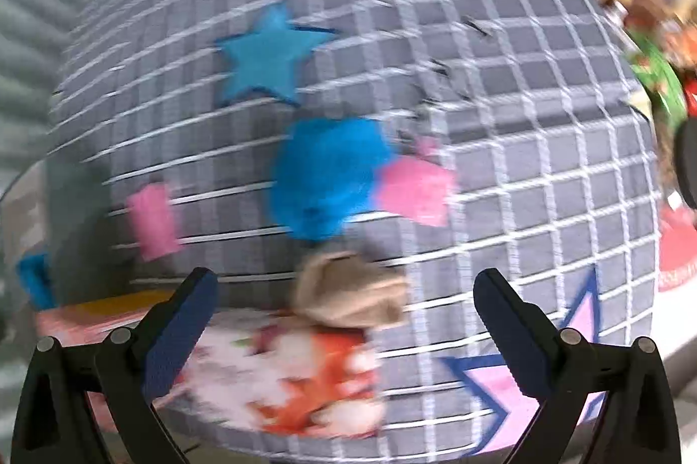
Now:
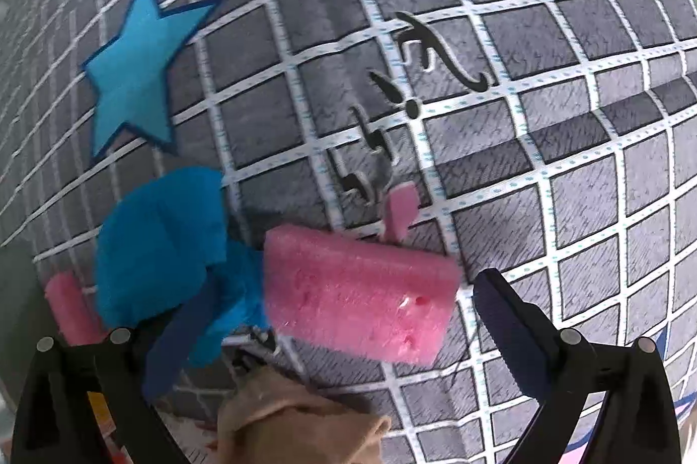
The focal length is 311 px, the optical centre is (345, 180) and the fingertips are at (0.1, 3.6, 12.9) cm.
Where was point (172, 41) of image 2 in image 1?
[299, 46]
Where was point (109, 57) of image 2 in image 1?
[247, 43]
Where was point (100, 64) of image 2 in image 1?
[238, 46]
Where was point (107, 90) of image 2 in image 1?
[244, 64]
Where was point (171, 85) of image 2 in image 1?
[295, 71]
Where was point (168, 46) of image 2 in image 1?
[296, 48]
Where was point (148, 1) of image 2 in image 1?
[279, 16]
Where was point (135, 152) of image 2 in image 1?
[264, 105]
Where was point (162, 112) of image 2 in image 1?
[289, 85]
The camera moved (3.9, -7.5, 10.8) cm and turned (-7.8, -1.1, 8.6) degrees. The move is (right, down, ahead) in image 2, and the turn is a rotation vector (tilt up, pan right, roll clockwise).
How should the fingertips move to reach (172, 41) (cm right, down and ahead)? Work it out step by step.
Same point in image 1: (299, 46)
Lens distortion: too large to triangulate
Depth ≈ 13.7 cm
Right of the camera ≈ -9.4 cm
Down from the camera ≈ -7.5 cm
From the fingertips = (right, down, depth) - fingertips = (-9.4, -7.5, 13.7) - (0.1, 3.6, 12.9) = (-9.5, -11.1, 0.8) cm
Between the fingers? no
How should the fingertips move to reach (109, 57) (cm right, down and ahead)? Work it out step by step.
Same point in image 1: (247, 43)
Lens distortion: too large to triangulate
Depth ≈ 14.8 cm
Right of the camera ≈ -15.4 cm
Down from the camera ≈ -8.1 cm
From the fingertips = (right, down, depth) - fingertips = (-15.4, -8.1, 14.8) - (0.1, 3.6, 12.9) = (-15.5, -11.7, 1.9) cm
Between the fingers? no
